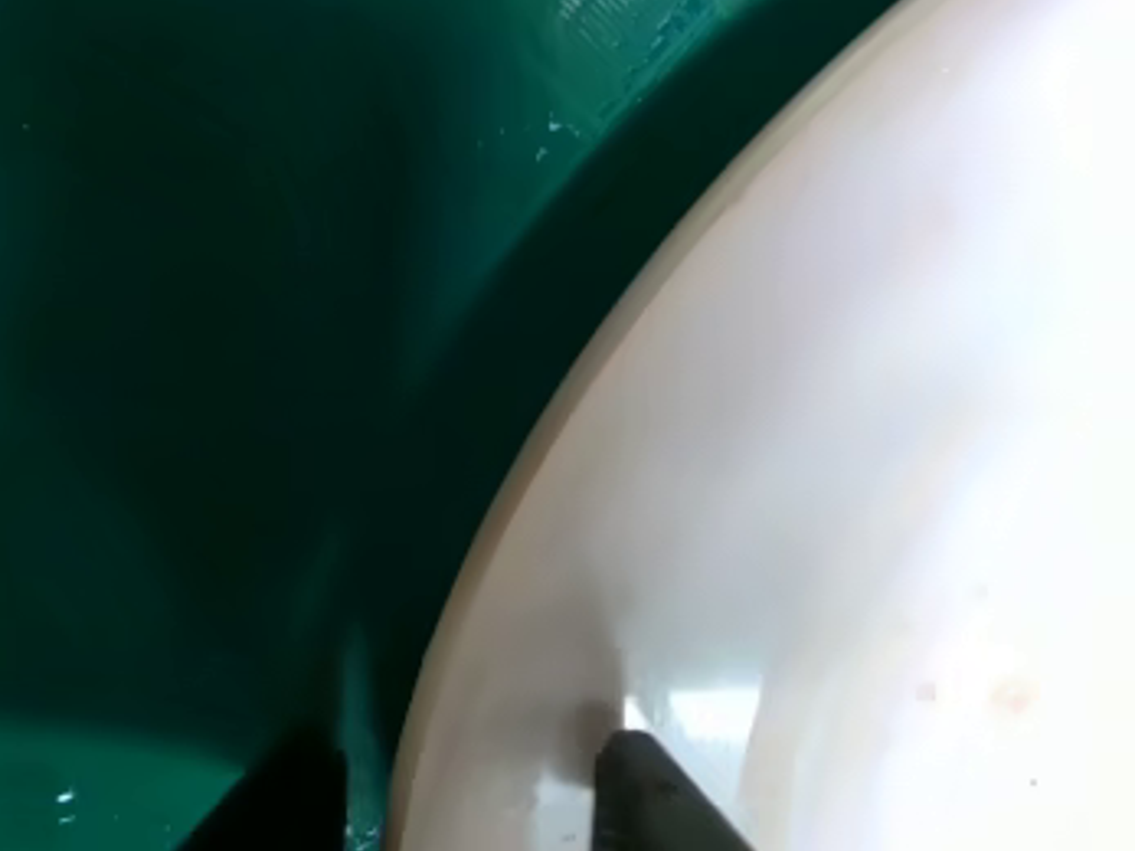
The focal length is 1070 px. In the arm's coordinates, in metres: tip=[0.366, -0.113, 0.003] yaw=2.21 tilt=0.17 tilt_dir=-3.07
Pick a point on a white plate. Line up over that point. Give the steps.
White plate: at (999, 518)
Where the gripper would land: (460, 779)
Offset right in the picture ≈ 0.048 m
Offset up in the picture ≈ 0.023 m
Picture right, in the arm's axes = (cos(yaw), sin(yaw)) = (cos(2.21), sin(2.21)) = (-0.597, 0.803)
Picture up, in the arm's axes = (-sin(yaw), cos(yaw)) = (-0.803, -0.597)
Move = offset right * picture right + offset up * picture up = 0.048 * (-0.597, 0.803) + 0.023 * (-0.803, -0.597) = (-0.047, 0.025) m
Goal = tip + move = (0.366, -0.113) + (-0.047, 0.025) = (0.319, -0.088) m
Distance to move = sqrt((-0.047)^2 + 0.025^2) = 0.053 m
Lined up before the move (within 0.02 m)? 0.053 >= 0.02, so no
